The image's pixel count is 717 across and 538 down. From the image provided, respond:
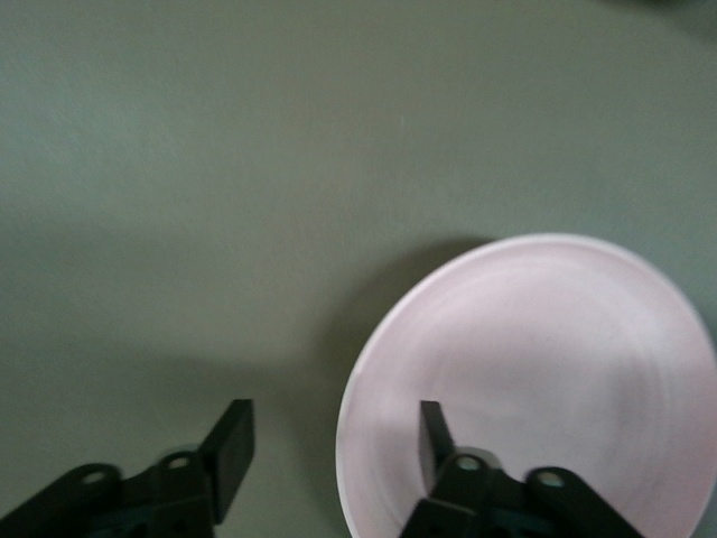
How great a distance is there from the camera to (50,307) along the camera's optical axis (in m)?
0.21

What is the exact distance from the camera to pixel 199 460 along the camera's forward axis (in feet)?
0.39

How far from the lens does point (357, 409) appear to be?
0.20m

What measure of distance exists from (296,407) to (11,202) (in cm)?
16.7

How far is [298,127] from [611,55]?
0.18 metres

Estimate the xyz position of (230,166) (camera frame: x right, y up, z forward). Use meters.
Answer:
(-0.065, 0.053, 0.213)

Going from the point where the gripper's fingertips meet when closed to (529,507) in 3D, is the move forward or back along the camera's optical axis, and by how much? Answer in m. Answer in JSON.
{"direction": "back", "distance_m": 0.059}

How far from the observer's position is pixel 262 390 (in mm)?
223

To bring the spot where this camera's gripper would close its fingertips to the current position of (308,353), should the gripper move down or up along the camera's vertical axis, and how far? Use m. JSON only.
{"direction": "up", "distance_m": 0.021}

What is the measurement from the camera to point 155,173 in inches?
8.22

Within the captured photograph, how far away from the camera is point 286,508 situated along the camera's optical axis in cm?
22.8

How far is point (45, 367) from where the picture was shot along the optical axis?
8.16 inches

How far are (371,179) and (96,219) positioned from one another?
13.5 cm

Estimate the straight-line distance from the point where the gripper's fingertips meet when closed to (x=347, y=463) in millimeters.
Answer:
46

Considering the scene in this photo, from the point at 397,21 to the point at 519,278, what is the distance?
145 millimetres

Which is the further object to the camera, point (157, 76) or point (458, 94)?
point (458, 94)

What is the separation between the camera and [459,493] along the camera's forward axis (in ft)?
0.34

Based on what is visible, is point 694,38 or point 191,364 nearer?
point 191,364

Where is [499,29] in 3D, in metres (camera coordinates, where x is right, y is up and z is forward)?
(0.073, 0.129, 0.228)

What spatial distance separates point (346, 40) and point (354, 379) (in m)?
0.17

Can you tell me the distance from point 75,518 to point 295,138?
0.17 meters

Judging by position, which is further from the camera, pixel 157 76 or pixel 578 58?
pixel 578 58

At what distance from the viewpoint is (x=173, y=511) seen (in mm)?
90

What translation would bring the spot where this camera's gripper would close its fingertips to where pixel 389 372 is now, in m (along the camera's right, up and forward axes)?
(0.024, 0.014, 0.048)

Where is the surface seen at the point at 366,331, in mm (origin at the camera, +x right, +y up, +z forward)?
(3, -30, 228)
